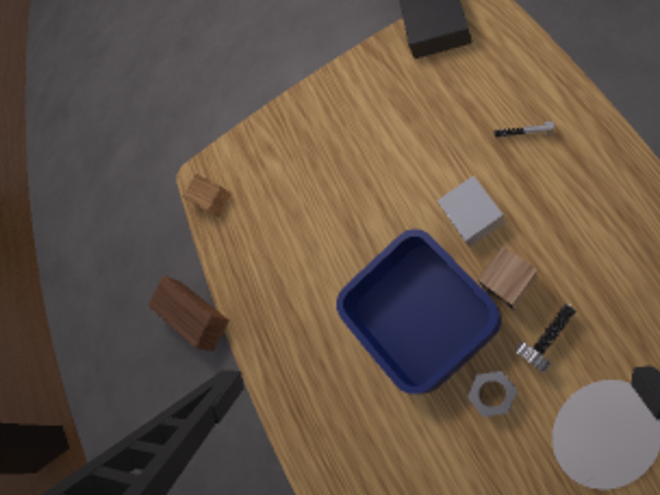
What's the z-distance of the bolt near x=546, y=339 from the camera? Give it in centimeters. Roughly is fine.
33 cm.

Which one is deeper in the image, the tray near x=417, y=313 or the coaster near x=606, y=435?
The tray.

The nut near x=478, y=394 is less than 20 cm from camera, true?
No.

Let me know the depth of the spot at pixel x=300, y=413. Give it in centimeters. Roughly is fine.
42 cm.

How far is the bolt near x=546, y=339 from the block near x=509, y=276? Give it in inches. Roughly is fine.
2 in.

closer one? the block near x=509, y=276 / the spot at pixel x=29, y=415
The block near x=509, y=276.

